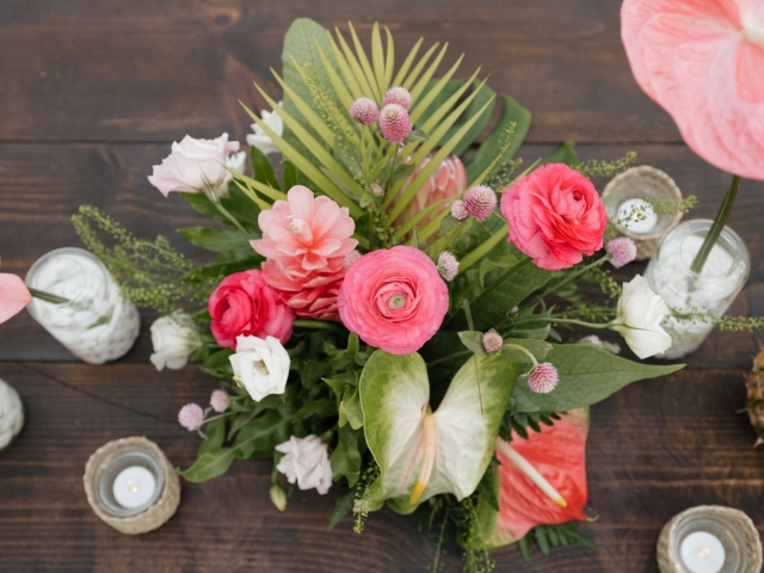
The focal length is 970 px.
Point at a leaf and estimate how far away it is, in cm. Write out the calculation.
Pixel: (584, 379)
Edges: (512, 395), (683, 364)
Span in the image = √((683 - 512)² + (395 - 364)²) = 174 px
True span ≈ 12.2 cm
Depth = focal length × true span / span in the image = 970 × 12.2 / 174 = 68.0 cm
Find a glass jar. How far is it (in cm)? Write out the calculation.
Pixel: (695, 284)
Edges: (676, 357), (712, 221)
Span in the image = √((712 - 676)² + (357 - 221)²) = 141 px
True span ≈ 12.2 cm
Depth = focal length × true span / span in the image = 970 × 12.2 / 141 = 83.9 cm
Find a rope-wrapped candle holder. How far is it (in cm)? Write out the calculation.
Pixel: (131, 485)
Edges: (98, 449), (165, 522)
Span in the image = √((165 - 98)² + (522 - 449)²) = 99 px
True span ≈ 8.7 cm
Depth = focal length × true span / span in the image = 970 × 8.7 / 99 = 85.2 cm
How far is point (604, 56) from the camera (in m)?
1.002
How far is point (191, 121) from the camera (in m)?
0.985
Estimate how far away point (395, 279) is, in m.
0.601
